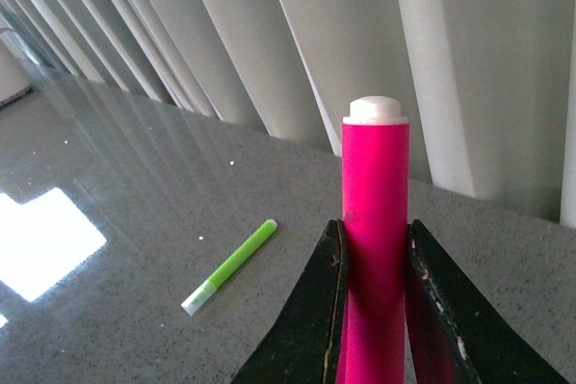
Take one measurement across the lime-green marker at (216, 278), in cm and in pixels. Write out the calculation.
Actual span ≈ 13.3 cm
Endpoints: (185, 310), (275, 220)
Span in pixels = √((275 - 185)² + (310 - 220)²) = 127 px
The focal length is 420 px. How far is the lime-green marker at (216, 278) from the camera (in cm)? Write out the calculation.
Depth = focal length · actual span / span in pixels = 420 · 13.3 / 127 = 44.0 cm
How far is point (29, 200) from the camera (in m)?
0.737
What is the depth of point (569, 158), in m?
0.356
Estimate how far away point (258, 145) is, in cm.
64.9
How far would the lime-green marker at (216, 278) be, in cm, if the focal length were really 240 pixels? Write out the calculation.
Depth = focal length · actual span / span in pixels = 240 · 13.3 / 127 = 25.1 cm
